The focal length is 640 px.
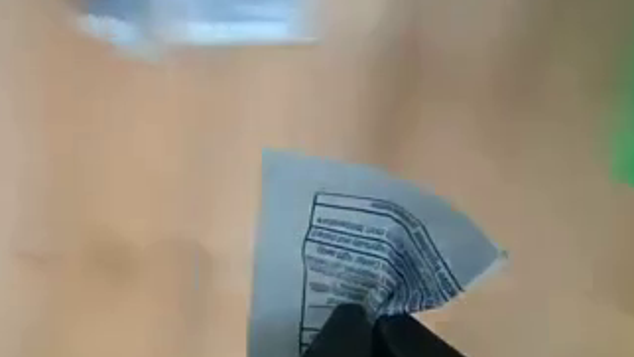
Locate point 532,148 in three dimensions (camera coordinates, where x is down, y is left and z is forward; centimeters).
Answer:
(-1.0, -7.7, 23.3)

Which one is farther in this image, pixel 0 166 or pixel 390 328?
pixel 0 166

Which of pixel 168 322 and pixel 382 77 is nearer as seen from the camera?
pixel 382 77

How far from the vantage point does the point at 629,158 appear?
0.18 metres

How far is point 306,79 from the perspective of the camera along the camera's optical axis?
0.803ft

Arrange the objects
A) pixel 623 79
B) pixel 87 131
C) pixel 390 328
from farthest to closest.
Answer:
pixel 87 131 > pixel 623 79 > pixel 390 328

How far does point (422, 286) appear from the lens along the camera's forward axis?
11.0 centimetres

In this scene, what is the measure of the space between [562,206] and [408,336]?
0.16 metres

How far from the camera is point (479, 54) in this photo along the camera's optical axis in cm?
22.9

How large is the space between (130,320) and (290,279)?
20.7 cm

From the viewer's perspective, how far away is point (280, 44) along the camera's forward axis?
0.24 m

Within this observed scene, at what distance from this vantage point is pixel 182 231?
27.6 centimetres

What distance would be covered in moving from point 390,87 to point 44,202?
0.16 metres

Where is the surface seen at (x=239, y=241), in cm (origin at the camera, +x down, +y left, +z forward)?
(2.7, 3.3, 27.0)

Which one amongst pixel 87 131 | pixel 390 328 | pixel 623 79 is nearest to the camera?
pixel 390 328

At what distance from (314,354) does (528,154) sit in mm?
168

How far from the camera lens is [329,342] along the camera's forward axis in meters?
0.09

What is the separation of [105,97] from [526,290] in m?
0.18

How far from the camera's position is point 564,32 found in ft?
0.72

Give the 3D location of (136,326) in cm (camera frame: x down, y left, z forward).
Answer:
(6.9, 8.4, 29.6)

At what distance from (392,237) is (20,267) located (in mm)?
248

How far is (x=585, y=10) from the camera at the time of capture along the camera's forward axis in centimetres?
21.8
